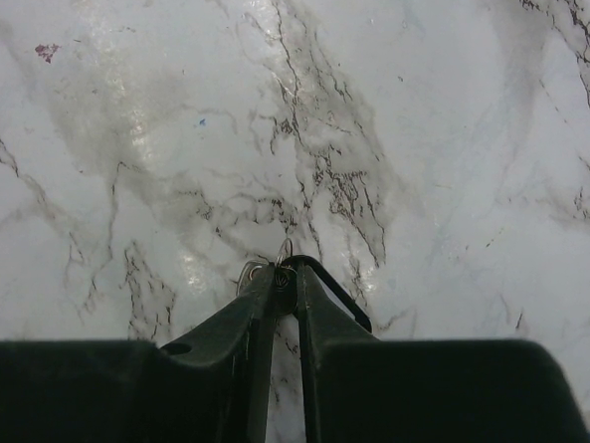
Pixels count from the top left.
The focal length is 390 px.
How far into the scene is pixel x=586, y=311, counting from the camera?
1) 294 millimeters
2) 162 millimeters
2)
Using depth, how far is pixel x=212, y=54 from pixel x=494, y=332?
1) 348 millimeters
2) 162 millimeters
2)
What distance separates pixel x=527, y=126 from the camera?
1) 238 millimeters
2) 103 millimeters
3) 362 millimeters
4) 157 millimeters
4)
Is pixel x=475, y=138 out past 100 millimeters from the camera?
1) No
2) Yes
2)
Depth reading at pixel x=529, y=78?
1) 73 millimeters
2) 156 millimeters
2)
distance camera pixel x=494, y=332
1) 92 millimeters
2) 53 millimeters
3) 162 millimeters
3)
